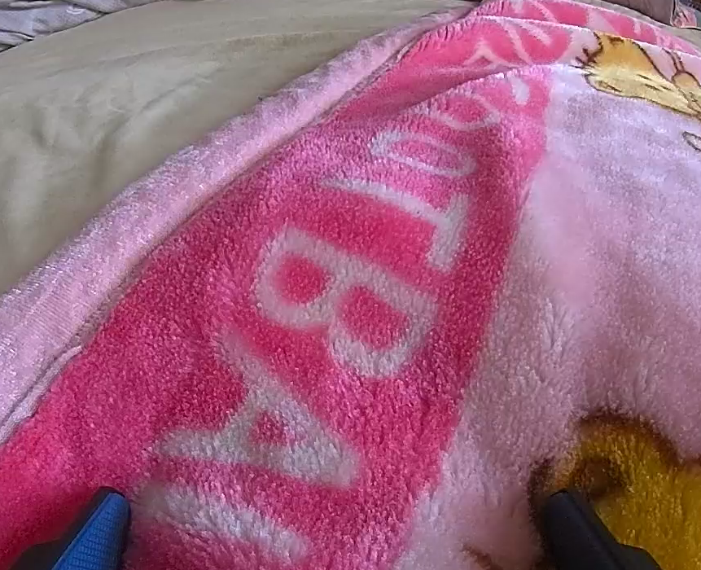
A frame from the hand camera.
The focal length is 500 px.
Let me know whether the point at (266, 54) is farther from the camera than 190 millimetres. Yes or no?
Yes
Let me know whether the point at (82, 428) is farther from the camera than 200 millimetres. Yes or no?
No
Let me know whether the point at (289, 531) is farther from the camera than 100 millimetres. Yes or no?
No
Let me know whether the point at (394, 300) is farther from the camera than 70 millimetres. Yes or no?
Yes
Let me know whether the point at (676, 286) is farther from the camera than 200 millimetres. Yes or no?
No
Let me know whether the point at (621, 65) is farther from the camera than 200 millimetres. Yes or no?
Yes
